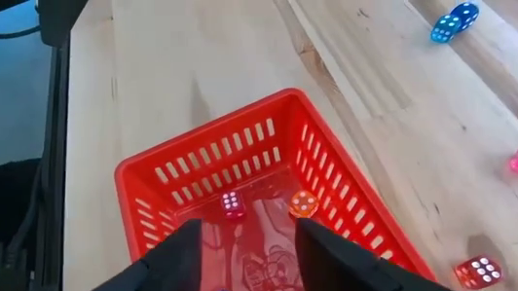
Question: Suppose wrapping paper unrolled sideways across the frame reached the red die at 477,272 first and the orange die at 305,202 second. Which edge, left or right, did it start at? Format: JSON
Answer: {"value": "right"}

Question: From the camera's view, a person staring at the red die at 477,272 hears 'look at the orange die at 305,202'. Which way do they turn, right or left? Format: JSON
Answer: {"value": "left"}

